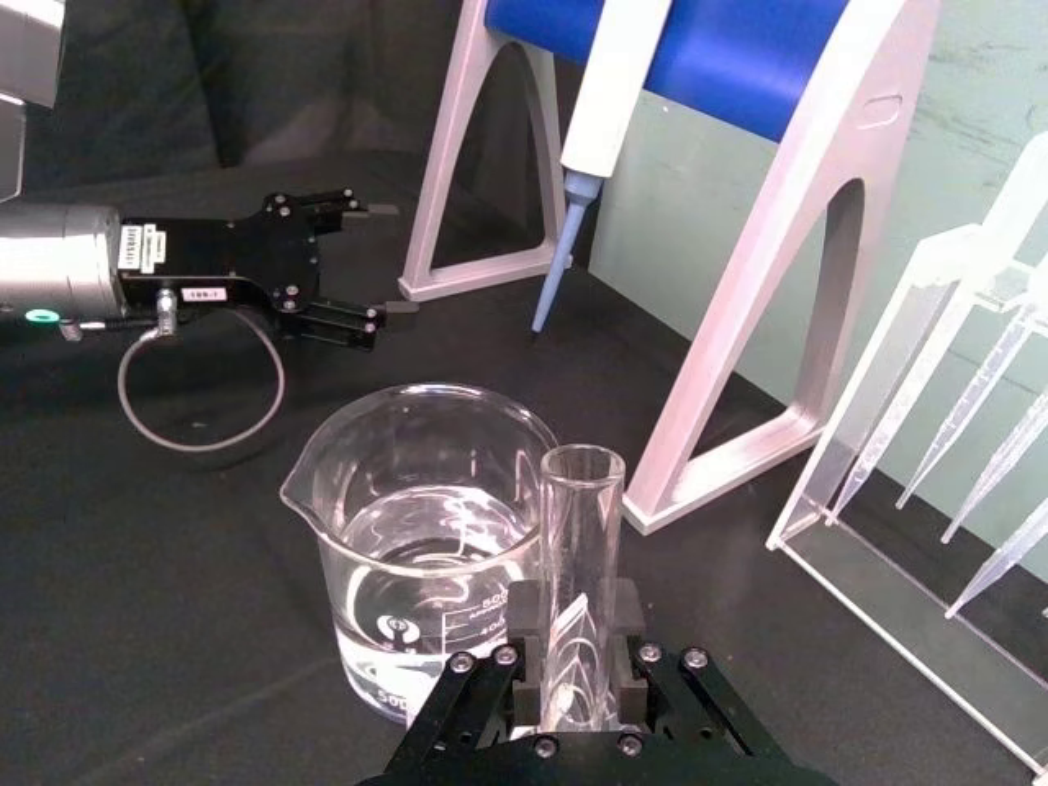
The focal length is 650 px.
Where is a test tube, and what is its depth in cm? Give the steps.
Location: (569, 539)
Endpoints: (542, 587), (613, 589)
Span in pixels = sqrt((613 - 542)^2 + (589 - 587)^2) = 71 px
Real span ≈ 1.5 cm
Depth = focal length * real span / span in pixels = 650 * 1.5 / 71 = 13.7 cm
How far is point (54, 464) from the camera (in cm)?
36.6
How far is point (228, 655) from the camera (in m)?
0.291
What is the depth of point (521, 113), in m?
0.857
